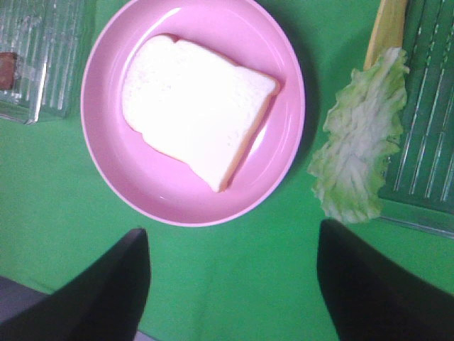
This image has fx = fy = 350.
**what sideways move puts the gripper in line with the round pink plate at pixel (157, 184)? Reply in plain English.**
64 millimeters to the left.

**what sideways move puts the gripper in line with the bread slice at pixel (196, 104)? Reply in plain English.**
23 millimeters to the left.

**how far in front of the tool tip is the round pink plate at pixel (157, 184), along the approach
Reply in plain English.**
Around 212 millimeters to go.

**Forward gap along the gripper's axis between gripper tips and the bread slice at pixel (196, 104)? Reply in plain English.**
It's 200 millimeters.

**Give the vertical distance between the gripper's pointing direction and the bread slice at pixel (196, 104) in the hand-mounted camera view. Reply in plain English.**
6 millimeters up relative to the gripper axis.

